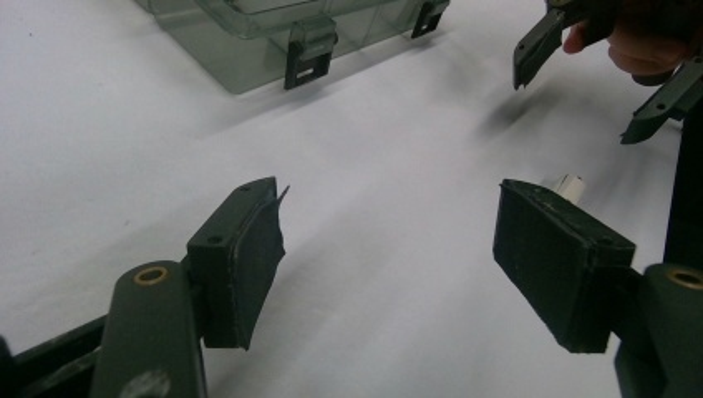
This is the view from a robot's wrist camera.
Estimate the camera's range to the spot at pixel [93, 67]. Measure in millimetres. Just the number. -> 152
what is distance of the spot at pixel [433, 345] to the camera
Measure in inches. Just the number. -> 5.3
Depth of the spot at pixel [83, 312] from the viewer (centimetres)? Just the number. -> 10.5
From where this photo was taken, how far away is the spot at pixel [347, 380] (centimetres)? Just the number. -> 11.8
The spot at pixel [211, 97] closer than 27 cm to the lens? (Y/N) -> Y
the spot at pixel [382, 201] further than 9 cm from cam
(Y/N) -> Y
